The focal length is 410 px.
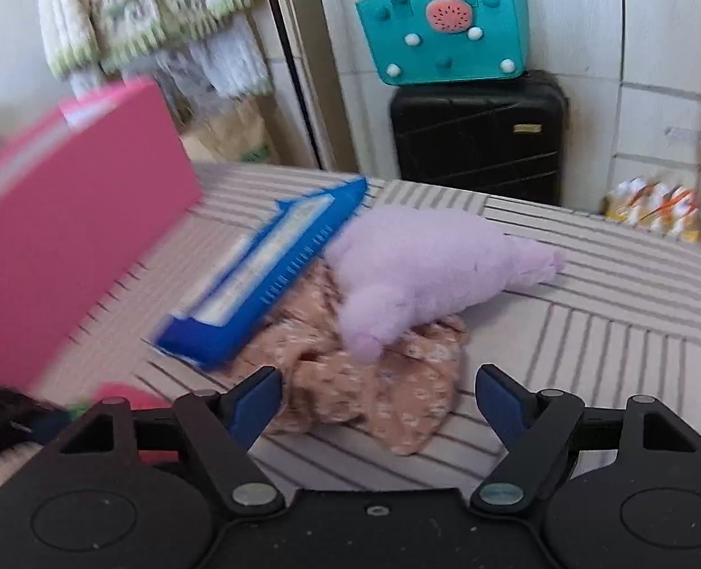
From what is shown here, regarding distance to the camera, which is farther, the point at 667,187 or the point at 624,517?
the point at 667,187

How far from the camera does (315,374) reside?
0.496ft

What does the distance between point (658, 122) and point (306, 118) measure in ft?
2.700

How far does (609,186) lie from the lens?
895 millimetres

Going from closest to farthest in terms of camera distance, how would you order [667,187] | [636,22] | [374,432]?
[374,432] → [636,22] → [667,187]

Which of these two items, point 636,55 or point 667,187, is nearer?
point 636,55

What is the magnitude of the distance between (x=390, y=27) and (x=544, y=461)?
808 millimetres

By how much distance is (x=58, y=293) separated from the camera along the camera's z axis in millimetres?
226

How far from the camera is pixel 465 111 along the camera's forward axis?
2.333ft

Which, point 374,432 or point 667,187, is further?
point 667,187

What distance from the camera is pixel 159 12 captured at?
80.1 centimetres

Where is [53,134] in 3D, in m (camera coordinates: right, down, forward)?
(-0.320, -0.157, 0.343)

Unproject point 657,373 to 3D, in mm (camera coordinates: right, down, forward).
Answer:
(133, 40, 144)

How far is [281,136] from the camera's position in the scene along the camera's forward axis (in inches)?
52.17

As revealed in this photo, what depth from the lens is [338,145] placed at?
1185 millimetres

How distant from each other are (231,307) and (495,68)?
0.719 metres

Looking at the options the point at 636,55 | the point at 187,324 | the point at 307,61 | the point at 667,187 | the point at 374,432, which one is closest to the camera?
the point at 374,432

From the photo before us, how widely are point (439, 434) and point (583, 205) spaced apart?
3.391 ft

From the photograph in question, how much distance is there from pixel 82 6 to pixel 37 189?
857mm

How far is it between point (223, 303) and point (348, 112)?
1008 millimetres

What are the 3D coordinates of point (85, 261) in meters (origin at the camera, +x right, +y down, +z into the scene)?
(-0.179, -0.015, 0.241)

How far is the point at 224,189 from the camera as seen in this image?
0.330 m

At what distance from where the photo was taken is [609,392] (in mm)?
146
